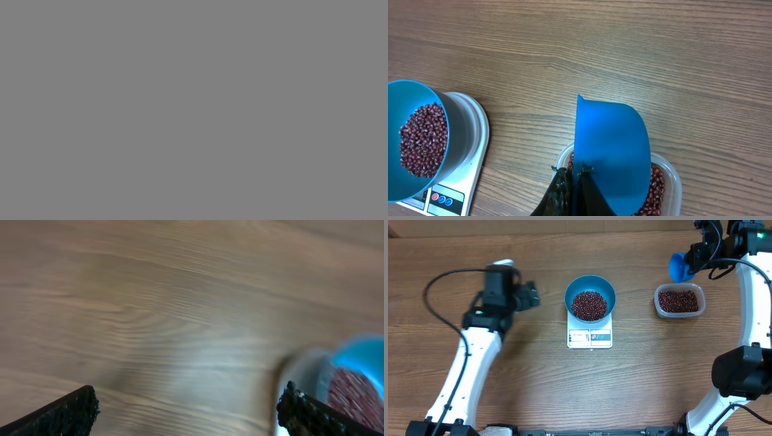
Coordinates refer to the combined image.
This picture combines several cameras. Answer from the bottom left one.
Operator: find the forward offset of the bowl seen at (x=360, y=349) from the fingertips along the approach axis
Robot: about 13.8 cm
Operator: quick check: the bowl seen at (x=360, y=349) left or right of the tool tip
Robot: right
